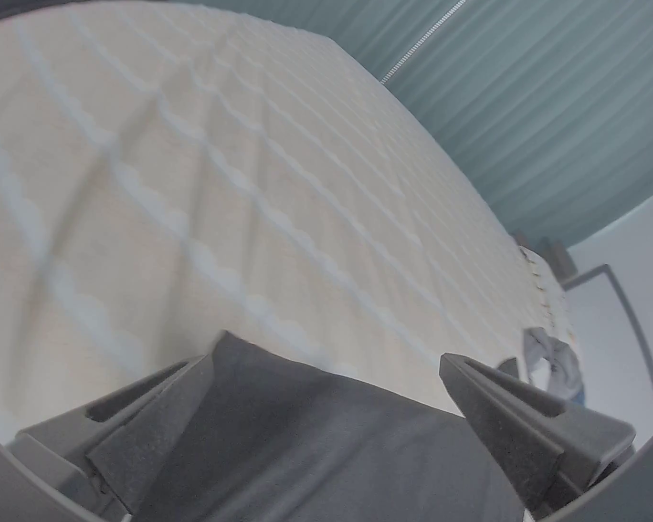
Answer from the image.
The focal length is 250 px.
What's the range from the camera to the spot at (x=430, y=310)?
Roughly 30.0 cm.
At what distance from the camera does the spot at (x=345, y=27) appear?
Estimated at 96.0 cm.
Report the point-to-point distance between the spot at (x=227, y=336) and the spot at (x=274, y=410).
Just about 5.2 cm.
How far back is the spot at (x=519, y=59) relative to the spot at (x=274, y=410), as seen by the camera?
65.5 cm.
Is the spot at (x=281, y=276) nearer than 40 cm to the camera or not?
yes
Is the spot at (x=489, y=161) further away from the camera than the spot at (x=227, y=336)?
yes
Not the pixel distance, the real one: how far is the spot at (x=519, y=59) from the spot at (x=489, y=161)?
About 59.1 cm, straight-line.
